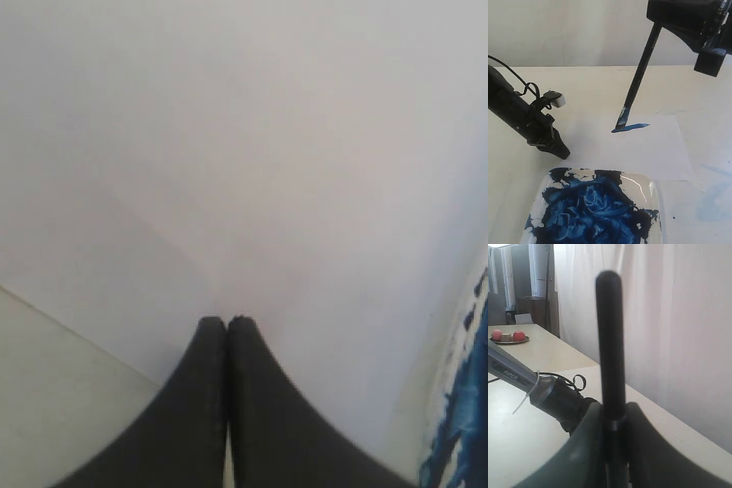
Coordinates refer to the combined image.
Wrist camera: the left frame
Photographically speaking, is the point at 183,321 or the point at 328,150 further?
the point at 328,150

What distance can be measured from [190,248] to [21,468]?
6.2 cm

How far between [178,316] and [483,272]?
8.7cm

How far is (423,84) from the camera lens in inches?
6.79

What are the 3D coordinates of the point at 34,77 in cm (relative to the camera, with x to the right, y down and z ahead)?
(-5.0, -3.9, 11.6)

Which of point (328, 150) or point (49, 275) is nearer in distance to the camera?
point (49, 275)

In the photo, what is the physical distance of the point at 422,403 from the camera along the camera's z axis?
0.159 meters

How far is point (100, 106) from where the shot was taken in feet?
0.402

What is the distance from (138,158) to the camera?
12.6 cm

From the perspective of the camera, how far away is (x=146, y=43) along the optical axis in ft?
0.424

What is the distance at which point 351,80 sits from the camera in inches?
6.26

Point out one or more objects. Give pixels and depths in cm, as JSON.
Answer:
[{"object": "white paper", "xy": [251, 153], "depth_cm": 14.1}]

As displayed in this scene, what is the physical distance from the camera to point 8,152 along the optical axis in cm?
11.2

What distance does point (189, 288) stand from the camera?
0.424ft

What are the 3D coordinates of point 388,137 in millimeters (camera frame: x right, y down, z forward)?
(47, -34, 164)

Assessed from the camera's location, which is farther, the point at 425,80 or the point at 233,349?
the point at 425,80
